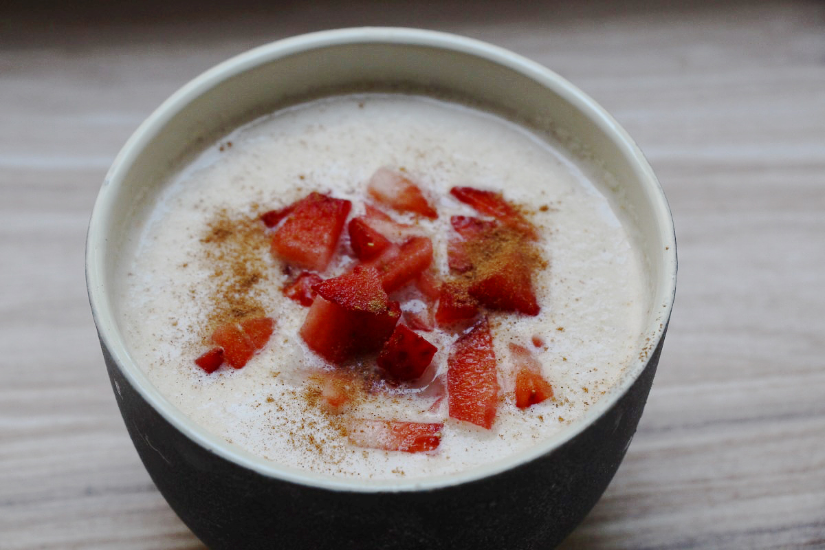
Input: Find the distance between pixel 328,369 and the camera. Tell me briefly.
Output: The depth is 0.284 meters.
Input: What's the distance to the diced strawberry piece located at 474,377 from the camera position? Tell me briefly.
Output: 0.280 meters, roughly.
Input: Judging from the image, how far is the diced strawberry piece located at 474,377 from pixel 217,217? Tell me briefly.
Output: 0.071 meters or so.
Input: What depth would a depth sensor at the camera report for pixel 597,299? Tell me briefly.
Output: Pixel 597,299 sits about 0.296 meters away.
